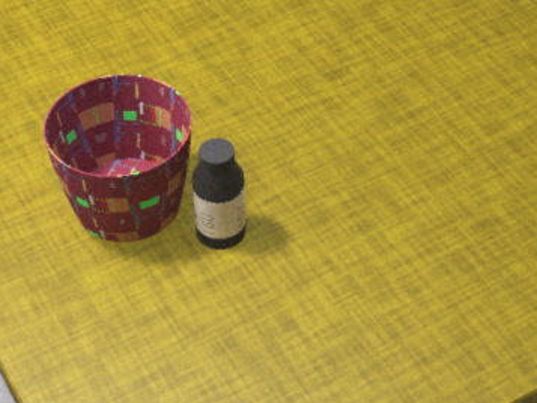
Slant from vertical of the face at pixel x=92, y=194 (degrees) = 7
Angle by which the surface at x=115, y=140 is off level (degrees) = 79
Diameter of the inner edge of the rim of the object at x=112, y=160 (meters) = 0.124
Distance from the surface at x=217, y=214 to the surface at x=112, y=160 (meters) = 0.150
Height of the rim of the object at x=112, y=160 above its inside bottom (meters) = 0.093
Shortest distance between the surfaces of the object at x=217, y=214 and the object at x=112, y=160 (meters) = 0.010
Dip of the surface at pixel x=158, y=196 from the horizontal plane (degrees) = 81
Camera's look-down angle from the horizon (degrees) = 48
